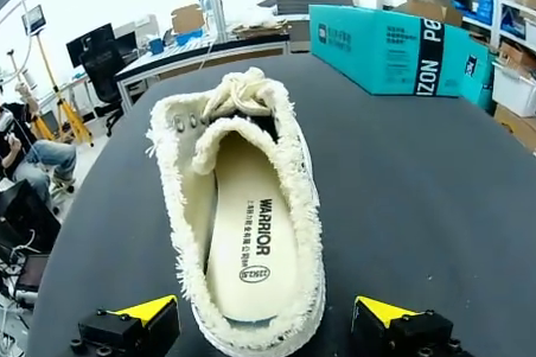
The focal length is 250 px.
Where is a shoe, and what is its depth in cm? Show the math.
Location: (273, 300)
Endpoints: (171, 234), (318, 202)
Size in the image = √((318 - 171)² + (234 - 202)²) = 150 px
Physical size ≈ 7.6 cm
Depth = focal length × physical size / size in the image = 250 × 7.6 / 150 = 12.7 cm
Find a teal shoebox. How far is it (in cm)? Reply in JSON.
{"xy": [389, 51], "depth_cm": 29.8}
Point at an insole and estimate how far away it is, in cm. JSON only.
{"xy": [251, 252], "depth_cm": 14.5}
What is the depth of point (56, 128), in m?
2.293
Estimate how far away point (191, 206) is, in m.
0.135
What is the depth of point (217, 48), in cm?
108.8
